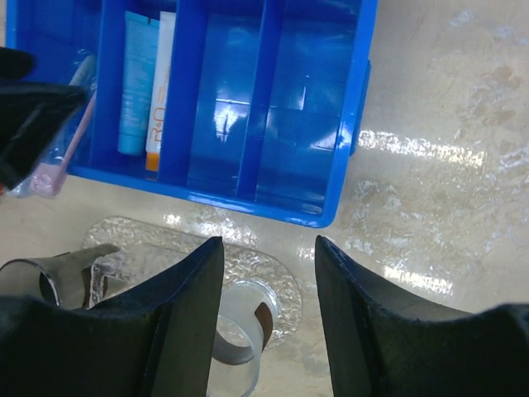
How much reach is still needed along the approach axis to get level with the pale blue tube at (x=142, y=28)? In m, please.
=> It's 0.283 meters.
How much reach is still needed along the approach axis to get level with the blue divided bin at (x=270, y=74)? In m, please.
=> It's 0.223 meters.
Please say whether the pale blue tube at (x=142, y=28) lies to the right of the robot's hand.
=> No.
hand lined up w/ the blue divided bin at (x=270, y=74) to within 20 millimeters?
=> No.
